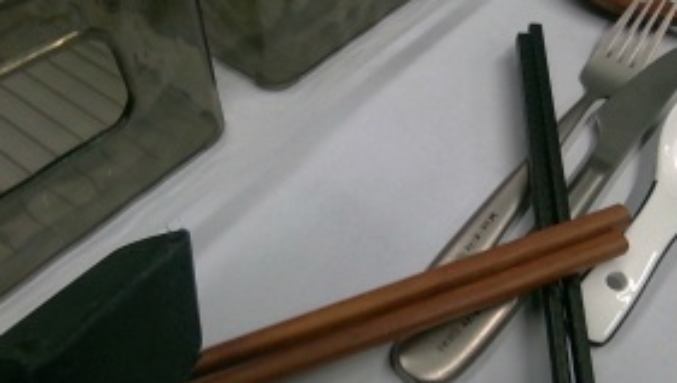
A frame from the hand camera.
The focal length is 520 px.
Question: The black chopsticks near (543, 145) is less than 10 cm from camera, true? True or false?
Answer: false

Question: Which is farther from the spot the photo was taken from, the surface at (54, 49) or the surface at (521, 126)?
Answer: the surface at (521, 126)

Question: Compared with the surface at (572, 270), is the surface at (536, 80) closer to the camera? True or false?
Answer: false

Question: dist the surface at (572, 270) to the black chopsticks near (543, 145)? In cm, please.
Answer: 5.9 cm

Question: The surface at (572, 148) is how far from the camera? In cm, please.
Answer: 20.1 cm

